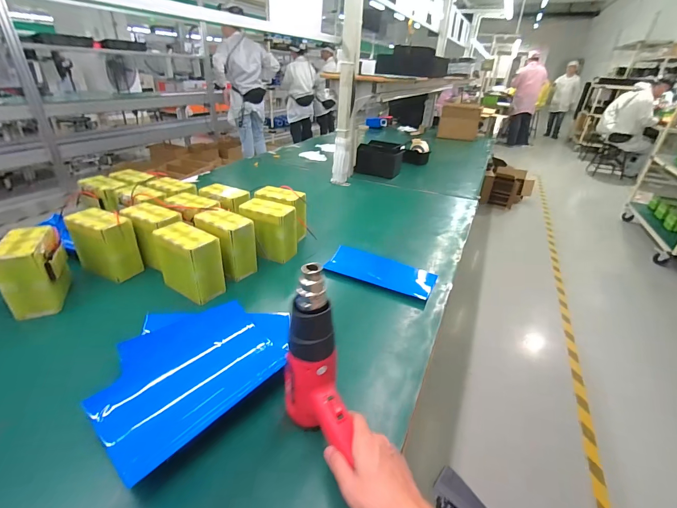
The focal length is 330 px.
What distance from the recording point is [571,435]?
1.23 m

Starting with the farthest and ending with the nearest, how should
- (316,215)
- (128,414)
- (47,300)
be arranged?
(316,215), (47,300), (128,414)

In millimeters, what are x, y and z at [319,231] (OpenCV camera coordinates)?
(-71, -86, 1226)

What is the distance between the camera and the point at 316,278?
390mm

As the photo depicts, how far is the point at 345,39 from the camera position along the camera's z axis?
1.23 m

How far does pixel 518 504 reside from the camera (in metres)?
1.04

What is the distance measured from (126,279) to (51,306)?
15.2 cm

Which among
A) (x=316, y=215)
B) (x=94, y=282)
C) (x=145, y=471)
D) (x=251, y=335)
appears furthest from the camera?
(x=316, y=215)

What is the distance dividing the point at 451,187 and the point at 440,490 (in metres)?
1.42

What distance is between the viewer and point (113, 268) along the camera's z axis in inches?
30.34

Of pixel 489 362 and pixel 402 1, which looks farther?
pixel 402 1

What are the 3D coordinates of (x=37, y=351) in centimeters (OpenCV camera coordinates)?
(-59.9, 19.4, 65.0)

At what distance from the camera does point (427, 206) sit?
56.75 inches

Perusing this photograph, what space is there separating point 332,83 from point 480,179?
0.90 m

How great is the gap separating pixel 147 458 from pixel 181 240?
16.20 inches

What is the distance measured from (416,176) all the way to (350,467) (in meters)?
1.51

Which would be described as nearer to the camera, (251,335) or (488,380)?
(251,335)

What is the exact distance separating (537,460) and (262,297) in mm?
1104

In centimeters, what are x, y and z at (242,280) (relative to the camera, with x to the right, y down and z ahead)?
(-24.2, 6.7, 82.7)

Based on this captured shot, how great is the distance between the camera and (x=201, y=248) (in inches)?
26.94

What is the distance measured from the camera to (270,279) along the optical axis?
0.87 metres

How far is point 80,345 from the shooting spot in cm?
70.6

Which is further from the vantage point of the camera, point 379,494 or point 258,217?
point 258,217
